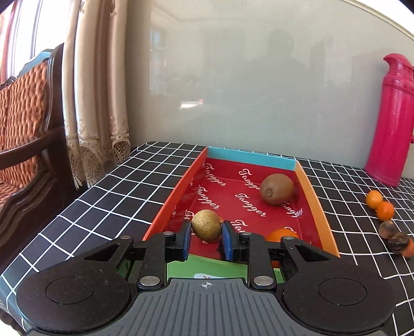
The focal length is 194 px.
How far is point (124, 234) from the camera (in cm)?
21.6
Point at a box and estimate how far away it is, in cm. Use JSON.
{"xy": [317, 203], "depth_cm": 19.7}
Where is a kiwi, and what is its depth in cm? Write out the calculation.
Pixel: (277, 189)
Edges: (273, 174), (281, 205)
Size in the image = √((281 − 273)² + (205 − 174)²) = 32 px
Physical size ≈ 4.7 cm
Depth = focal length × physical size / size in the image = 194 × 4.7 / 32 = 28.5 cm
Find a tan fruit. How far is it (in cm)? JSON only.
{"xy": [206, 225], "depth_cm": 12.9}
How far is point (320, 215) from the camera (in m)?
0.182
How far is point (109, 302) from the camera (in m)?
0.044
